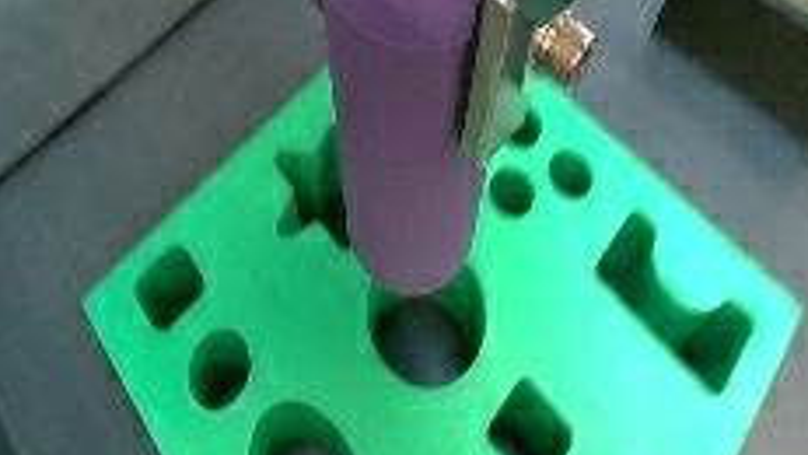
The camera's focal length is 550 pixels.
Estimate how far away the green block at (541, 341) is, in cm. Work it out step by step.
True size: about 29.7 cm
Edge pixels: (103, 341), (788, 341)
Apparent size = 788 - 103 = 685 px
Depth = focal length * true size / apparent size = 550 * 29.7 / 685 = 23.8 cm
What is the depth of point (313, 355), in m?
0.23
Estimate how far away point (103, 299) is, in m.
0.25
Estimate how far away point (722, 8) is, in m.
0.34
